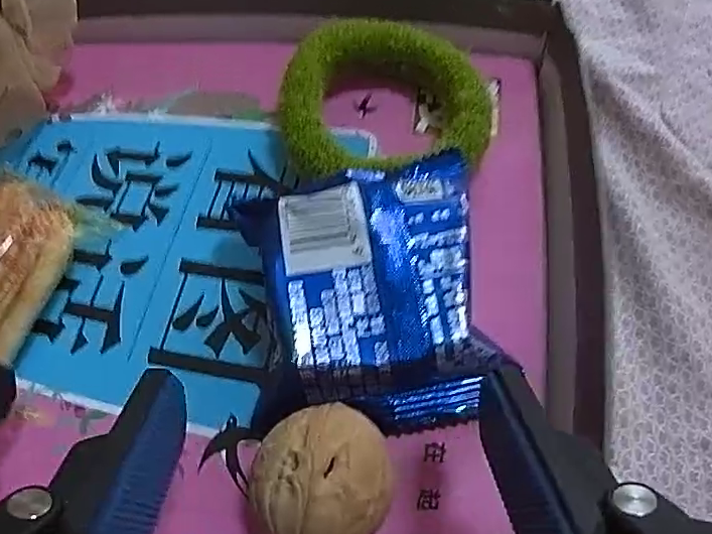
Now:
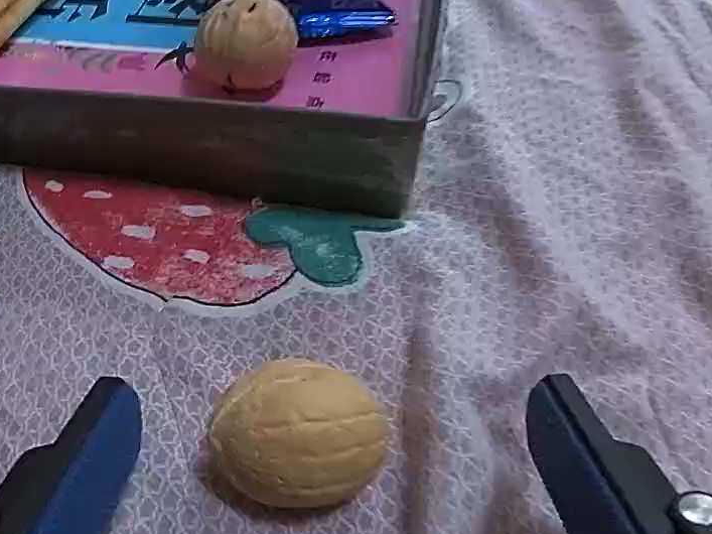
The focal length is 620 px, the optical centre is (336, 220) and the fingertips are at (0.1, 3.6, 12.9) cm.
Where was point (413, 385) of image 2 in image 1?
out of view
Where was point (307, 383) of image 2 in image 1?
out of view
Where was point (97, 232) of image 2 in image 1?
out of view
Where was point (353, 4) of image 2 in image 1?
[468, 373]
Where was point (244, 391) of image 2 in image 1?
out of view
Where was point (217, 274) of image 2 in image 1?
out of view
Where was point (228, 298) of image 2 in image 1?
out of view
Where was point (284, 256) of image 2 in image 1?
out of view
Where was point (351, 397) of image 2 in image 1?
out of view
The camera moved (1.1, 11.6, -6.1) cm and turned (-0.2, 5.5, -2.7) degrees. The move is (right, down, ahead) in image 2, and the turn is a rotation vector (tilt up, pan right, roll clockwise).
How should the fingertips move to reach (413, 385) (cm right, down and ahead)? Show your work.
In image 1: out of view, so can't triangulate
Estimated depth ≈ 13.4 cm
Right of the camera = (x - centre x) · depth / focal length = (413 - 336) · 13.4 / 620 = 1.7 cm
Down from the camera = (y - centre y) · depth / focal length = (385 - 220) · 13.4 / 620 = 3.6 cm
From the fingertips = (right, down, depth) - fingertips = (1.7, 3.6, 13.4) - (0.1, 3.6, 12.9) = (1.6, 0.0, 0.5) cm
Between the fingers? yes
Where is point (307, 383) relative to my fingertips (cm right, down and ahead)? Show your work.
In image 1: out of view, so can't triangulate
Estimated depth ≈ 11.2 cm
Right of the camera = (x - centre x) · depth / focal length = (307 - 336) · 11.2 / 620 = -0.5 cm
Down from the camera = (y - centre y) · depth / focal length = (383 - 220) · 11.2 / 620 = 2.9 cm
From the fingertips = (right, down, depth) - fingertips = (-0.5, 2.9, 11.2) - (0.1, 3.6, 12.9) = (-0.6, -0.7, -1.7) cm
Between the fingers? maybe
